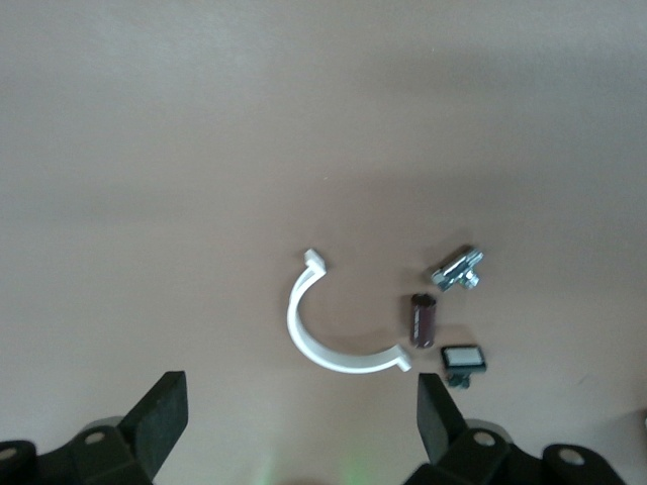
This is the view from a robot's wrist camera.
Let me know the depth of the brown cylinder located at [424, 319]. No need to be exact. Reply in plain English.
From where the picture was taken, the brown cylinder located at [424, 319] is about 45 centimeters away.
Find the depth of the metal fitting located at [457, 268]. No need to be exact. Reply in plain English.
The distance from the camera to the metal fitting located at [457, 268] is 43 centimeters.
Quick one: depth of the white clip located at [311, 347]? No need to be exact. Reply in plain English.
The z-distance from the camera to the white clip located at [311, 347] is 49 centimeters.
Quick sanity check: pixel [563, 174] more than 20 centimeters out from the camera?
Yes
Is pixel [585, 210] or pixel [391, 379] the nearer one? Reply in plain English.
Comparing pixel [585, 210] with pixel [391, 379], the nearer to the camera is pixel [585, 210].
Could you check which is nearer to the camera, pixel [561, 342] or pixel [78, 167]? Reply in plain English.
Of the two, pixel [561, 342] and pixel [78, 167], the one nearest the camera is pixel [78, 167].
Depth reading at pixel [626, 47]? No need to be exact. Reply in plain English.
Looking through the camera, pixel [626, 47] is about 35 centimeters away.
